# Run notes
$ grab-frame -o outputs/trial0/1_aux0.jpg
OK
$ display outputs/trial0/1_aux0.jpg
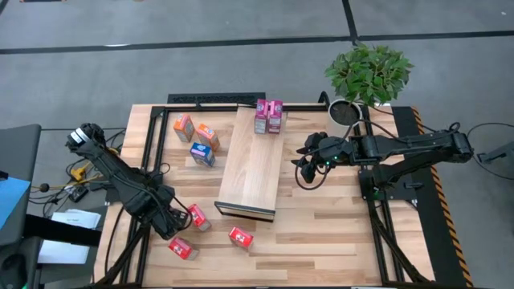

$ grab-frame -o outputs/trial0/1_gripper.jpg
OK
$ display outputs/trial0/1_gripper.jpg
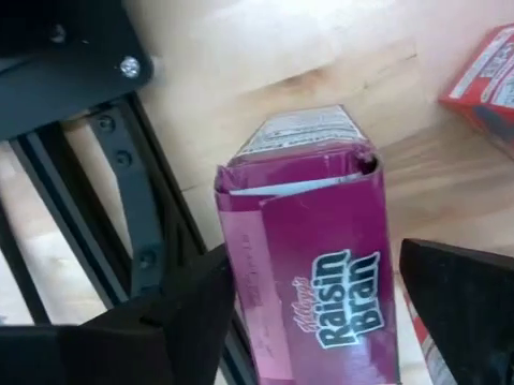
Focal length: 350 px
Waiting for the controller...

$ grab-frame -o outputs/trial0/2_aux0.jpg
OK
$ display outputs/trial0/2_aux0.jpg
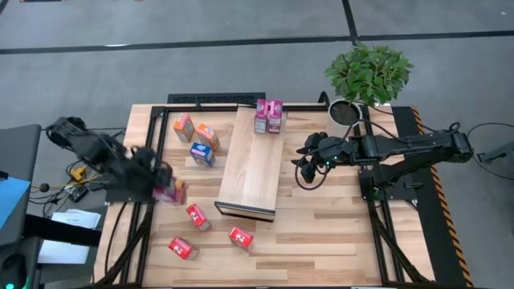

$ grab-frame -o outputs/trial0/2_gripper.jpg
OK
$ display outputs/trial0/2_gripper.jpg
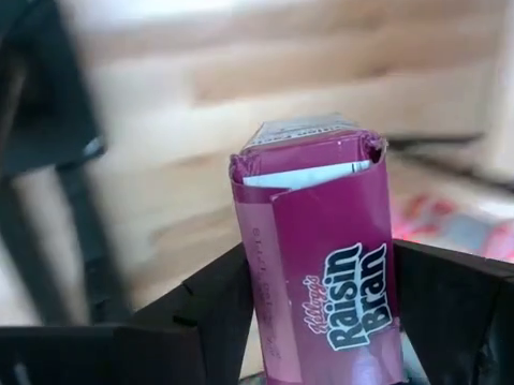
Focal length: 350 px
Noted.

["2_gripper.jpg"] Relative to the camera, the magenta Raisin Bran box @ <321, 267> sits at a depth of 3 inches.
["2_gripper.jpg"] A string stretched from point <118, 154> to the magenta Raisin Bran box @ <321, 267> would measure 10 inches.
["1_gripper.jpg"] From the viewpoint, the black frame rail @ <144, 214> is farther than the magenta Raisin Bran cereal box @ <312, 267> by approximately 4 inches.
